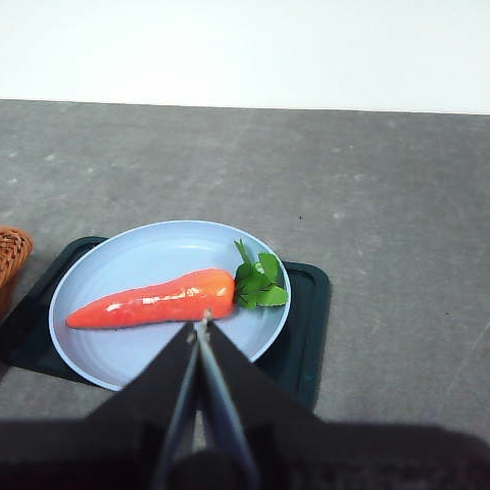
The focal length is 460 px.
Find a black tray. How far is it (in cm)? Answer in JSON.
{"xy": [21, 342], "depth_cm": 38.9}
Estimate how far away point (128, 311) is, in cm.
36.8
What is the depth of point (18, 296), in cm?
44.1
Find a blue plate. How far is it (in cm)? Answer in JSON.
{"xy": [151, 254], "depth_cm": 44.7}
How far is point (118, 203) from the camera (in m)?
0.557
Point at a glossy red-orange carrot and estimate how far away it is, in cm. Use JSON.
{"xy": [183, 298], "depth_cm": 36.4}
